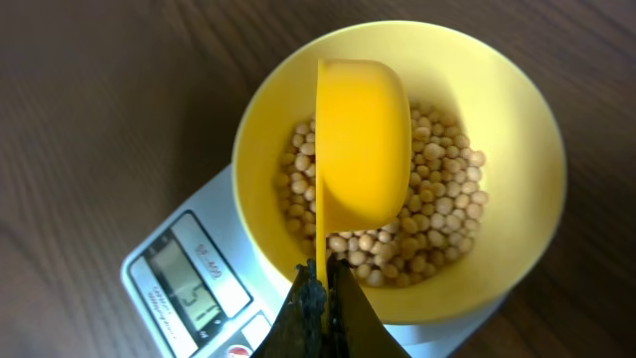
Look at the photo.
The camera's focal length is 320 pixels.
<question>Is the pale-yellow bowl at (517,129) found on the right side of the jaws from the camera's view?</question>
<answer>Yep.</answer>
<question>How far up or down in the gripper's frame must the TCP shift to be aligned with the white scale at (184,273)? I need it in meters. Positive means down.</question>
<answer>0.056</answer>
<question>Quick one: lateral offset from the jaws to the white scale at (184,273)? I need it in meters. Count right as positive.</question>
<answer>-0.076</answer>
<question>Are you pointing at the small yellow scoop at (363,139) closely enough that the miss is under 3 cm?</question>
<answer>Nope.</answer>
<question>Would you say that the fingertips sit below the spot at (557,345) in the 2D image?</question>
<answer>Nope.</answer>
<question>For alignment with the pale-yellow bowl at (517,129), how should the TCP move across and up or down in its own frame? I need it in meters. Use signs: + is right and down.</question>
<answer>[0.078, -0.036]</answer>
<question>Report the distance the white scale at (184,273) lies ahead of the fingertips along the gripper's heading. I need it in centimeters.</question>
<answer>7.3</answer>
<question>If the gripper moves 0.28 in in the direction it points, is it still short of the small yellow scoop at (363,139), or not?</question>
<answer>Yep.</answer>
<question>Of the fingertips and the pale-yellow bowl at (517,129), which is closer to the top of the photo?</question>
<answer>The pale-yellow bowl at (517,129).</answer>
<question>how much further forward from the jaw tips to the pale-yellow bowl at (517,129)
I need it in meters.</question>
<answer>0.049</answer>
